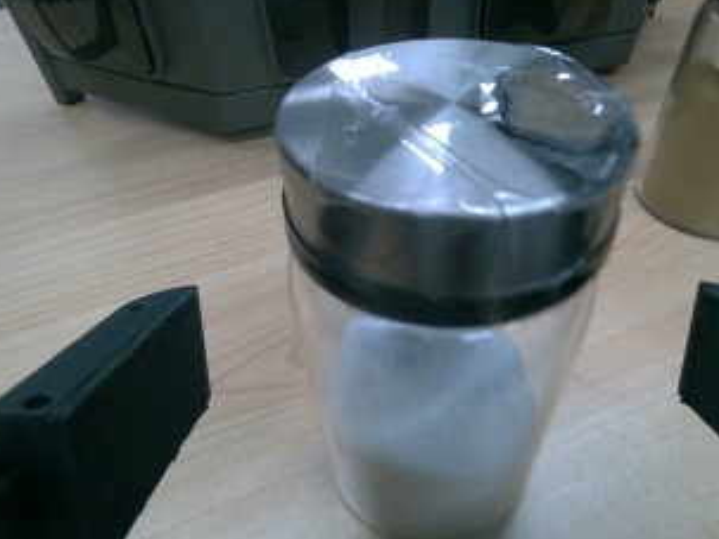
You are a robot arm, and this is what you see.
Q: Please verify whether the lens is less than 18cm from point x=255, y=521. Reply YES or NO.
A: YES
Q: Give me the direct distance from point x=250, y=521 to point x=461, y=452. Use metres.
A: It comes to 0.071m.
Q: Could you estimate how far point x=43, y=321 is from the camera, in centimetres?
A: 19.8cm or so.
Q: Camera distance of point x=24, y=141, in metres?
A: 0.290m, roughly.
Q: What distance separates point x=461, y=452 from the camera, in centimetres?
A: 10.2cm from the camera.
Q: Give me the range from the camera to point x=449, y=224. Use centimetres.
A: Roughly 6.7cm.
